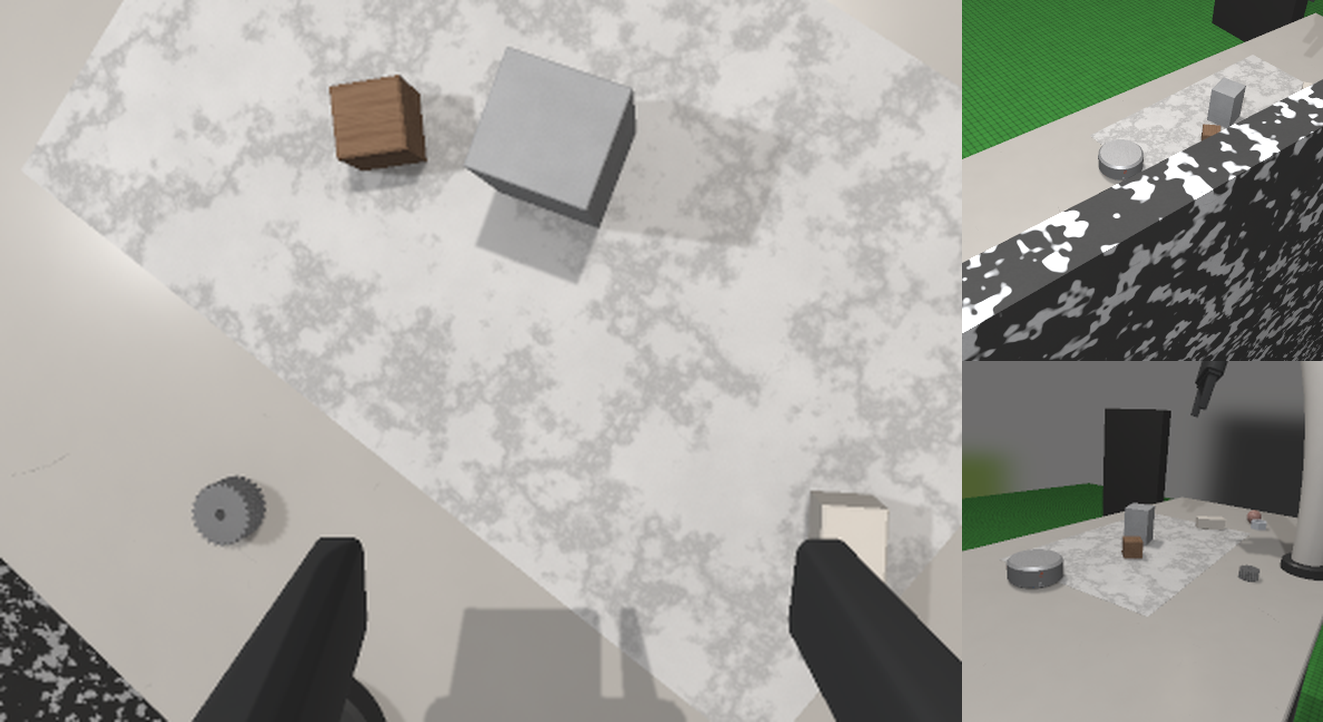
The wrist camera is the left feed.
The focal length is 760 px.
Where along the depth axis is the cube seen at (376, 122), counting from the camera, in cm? Approx. 36.2 centimeters.
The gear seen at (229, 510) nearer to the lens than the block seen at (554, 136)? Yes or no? No.
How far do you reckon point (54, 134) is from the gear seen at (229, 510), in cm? Approx. 23.6 centimeters.
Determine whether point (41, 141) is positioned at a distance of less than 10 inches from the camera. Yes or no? No.
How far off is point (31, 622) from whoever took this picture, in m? Approx. 0.609 meters.
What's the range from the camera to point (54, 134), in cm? Approx. 44.1 centimeters.
